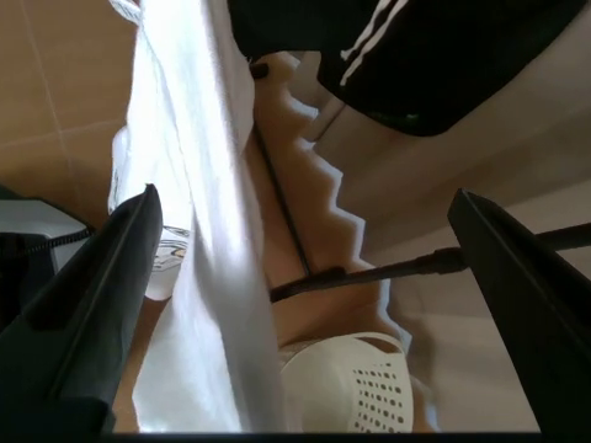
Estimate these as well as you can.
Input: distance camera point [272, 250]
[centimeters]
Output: 123.2
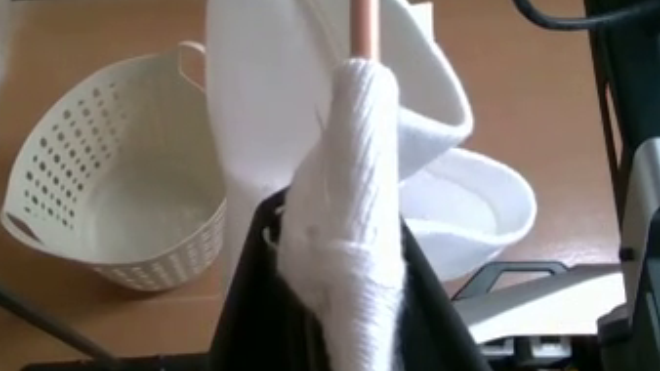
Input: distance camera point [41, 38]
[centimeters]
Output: 141.7
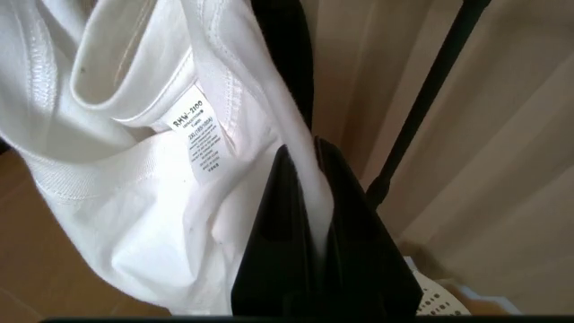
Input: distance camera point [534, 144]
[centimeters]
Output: 61.8
